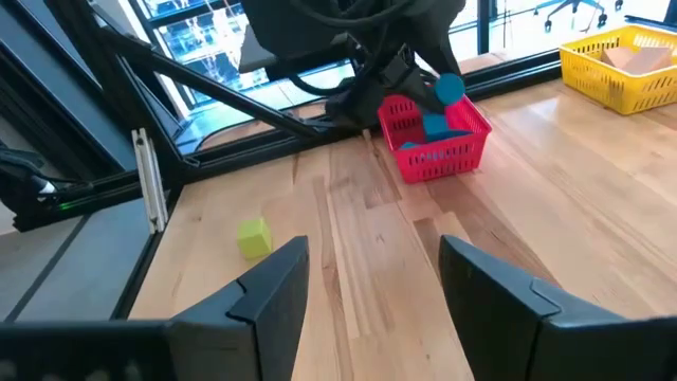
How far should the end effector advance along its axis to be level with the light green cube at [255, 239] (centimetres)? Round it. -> 23
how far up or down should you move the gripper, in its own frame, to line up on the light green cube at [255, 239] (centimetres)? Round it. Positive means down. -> 12
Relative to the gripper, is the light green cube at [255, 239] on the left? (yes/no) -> yes
